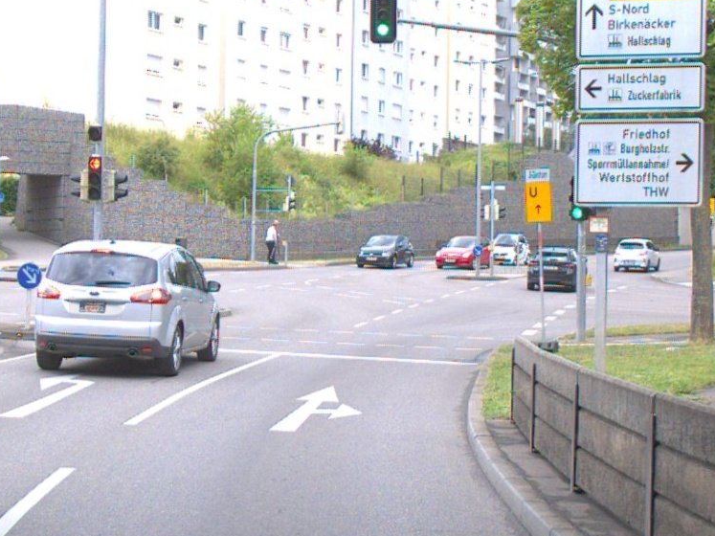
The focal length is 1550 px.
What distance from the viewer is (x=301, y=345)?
1049 inches

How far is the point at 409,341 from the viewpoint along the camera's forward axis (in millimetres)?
29032

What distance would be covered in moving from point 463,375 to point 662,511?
13592mm

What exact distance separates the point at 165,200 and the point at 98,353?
50971mm

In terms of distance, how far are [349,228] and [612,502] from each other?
6980 cm

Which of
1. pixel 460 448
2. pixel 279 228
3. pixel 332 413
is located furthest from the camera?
pixel 279 228

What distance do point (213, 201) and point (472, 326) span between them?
1558 inches

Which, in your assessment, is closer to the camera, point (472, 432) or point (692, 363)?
point (472, 432)

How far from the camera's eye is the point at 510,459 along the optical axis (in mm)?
11915

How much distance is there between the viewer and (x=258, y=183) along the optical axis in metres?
73.8

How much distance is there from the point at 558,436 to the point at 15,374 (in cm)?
922

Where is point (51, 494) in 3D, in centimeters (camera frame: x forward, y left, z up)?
(1018, 204, -144)

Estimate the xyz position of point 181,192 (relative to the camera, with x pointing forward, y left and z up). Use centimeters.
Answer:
(7021, 806, 326)

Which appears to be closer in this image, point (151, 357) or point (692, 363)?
point (151, 357)

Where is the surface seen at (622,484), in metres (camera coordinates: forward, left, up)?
(9.15, -1.54, -1.21)

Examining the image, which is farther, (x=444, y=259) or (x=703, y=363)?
(x=444, y=259)

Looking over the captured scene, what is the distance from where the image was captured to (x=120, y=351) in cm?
1894

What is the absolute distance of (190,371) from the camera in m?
20.6

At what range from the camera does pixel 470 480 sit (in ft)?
38.0

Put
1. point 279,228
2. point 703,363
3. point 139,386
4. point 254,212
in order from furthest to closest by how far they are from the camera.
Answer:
point 254,212 > point 279,228 > point 703,363 > point 139,386

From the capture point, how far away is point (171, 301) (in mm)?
19510

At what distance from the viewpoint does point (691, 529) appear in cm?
768

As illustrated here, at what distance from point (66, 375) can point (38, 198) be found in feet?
192
